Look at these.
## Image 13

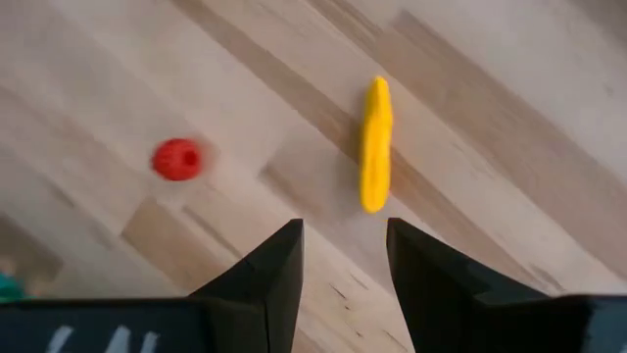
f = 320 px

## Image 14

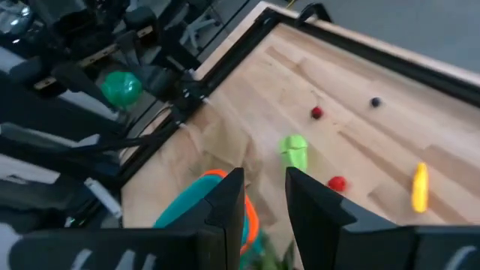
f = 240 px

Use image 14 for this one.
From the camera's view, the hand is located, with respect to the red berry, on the left.
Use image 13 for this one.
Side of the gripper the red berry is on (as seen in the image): left
